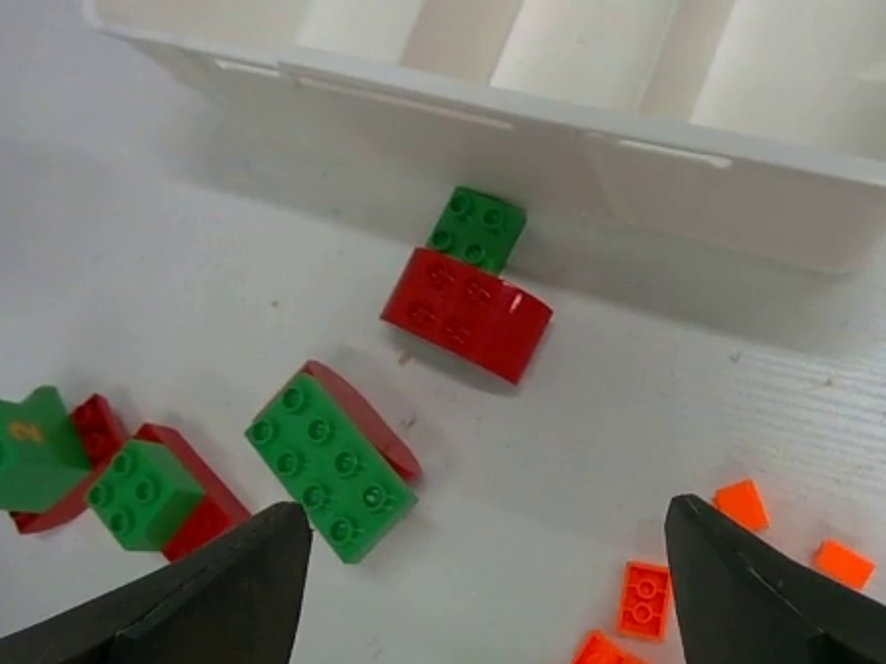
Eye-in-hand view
<question>Suppose the green brick at (353, 496) gets towed away from the green lego at (14, 456). Which side of the green brick at (353, 496) is at the back, left or right?</question>
<answer>left</answer>
<question>Supposing the image were spun a quarter turn twice, would the green lego at (14, 456) lie to the right or left of the green brick at (353, 496)?</question>
<answer>right</answer>
